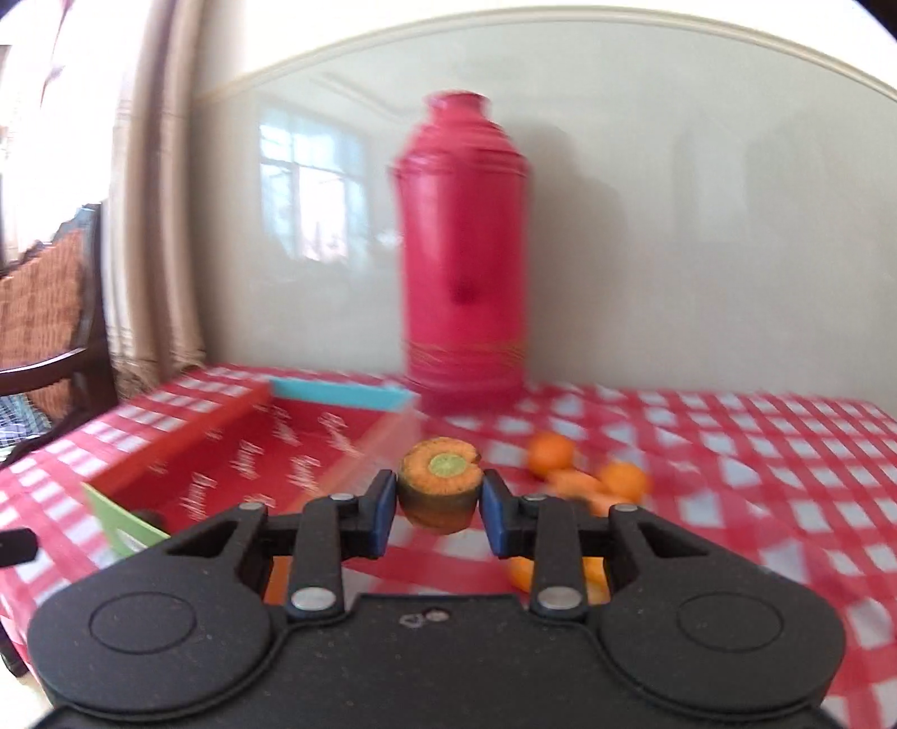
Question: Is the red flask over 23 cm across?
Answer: nope

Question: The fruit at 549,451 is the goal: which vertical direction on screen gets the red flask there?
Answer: down

